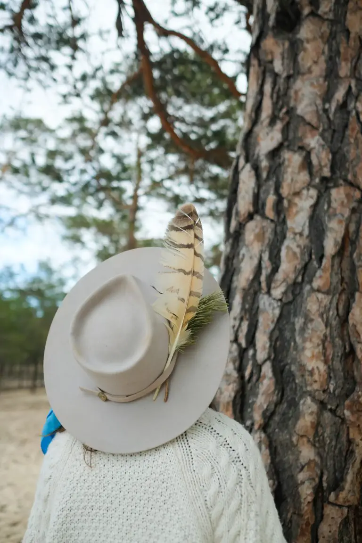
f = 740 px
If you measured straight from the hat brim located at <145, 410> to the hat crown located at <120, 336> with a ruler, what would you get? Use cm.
15 cm
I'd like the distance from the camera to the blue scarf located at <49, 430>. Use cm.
136 cm
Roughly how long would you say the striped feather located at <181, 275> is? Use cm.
28 cm
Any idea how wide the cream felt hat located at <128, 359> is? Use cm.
34 cm
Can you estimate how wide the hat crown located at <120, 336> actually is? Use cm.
16 cm
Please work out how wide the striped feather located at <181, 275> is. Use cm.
7 cm
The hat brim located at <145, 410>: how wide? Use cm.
36 cm
